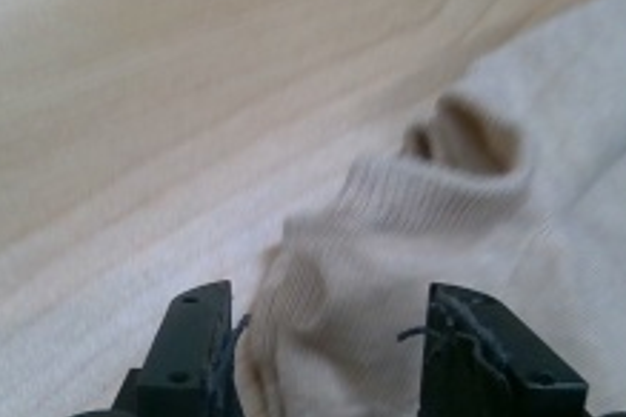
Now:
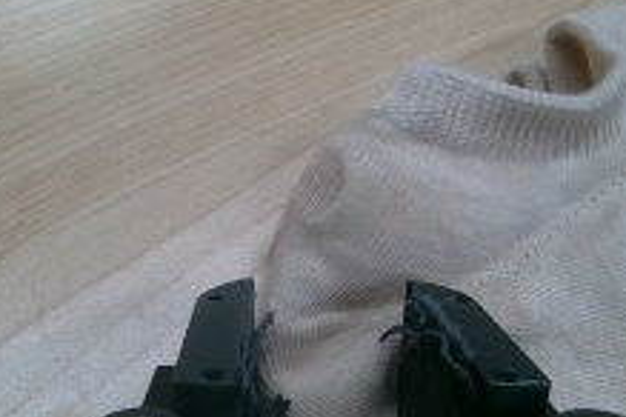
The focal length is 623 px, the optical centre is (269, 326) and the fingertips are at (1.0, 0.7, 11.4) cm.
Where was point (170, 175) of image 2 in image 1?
[19, 180]
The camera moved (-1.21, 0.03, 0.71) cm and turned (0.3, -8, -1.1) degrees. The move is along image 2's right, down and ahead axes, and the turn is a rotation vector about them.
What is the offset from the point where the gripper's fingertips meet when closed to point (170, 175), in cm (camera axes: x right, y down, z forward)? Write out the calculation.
Same point in image 1: (19, 180)
Lens distortion: small
Corrected for the turn = (19, 180) rotated by (-0.3, 8, 1.1) degrees = (118, 186)
Parallax in x = 118 − 170 = -52 px
Pixels from centre = 118 − 269 = -151 px
Depth = (focal length × move right − pixels from centre × move ahead) ÷ parallax = (623 × (-1.21) − (-151) × 0.71) ÷ (-52) = (-753.83 − (-107.21)) ÷ (-52) = -646.62 ÷ (-52) = 12.4 cm
Right of the camera = (x − centre x) × depth ÷ focal length = (170 − 269) × 12.4 ÷ 623 = -2.0 cm
Down from the camera = (y − centre y) × depth ÷ focal length = (175 − 326) × 12.4 ÷ 623 = -3.0 cm
From the fingertips = (right, down, depth) − fingertips = (-2.0, -3.0, 12.4) − (1.0, 0.7, 11.4) = (-3.0, -3.7, 1.0) cm
Between the fingers? no
